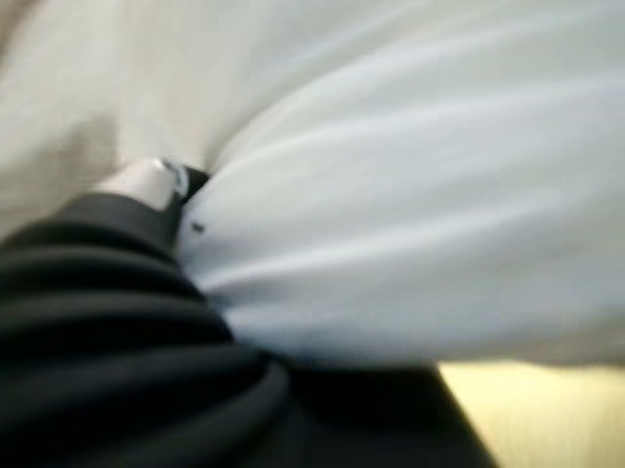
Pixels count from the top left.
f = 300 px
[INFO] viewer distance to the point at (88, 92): 27.4 centimeters
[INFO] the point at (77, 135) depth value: 29.4 centimeters
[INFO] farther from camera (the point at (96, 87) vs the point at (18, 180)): The point at (18, 180)
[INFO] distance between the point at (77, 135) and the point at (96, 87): 5.2 centimeters
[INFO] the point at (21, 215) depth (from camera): 34.8 centimeters
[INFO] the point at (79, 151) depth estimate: 30.5 centimeters
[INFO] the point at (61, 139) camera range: 29.6 centimeters
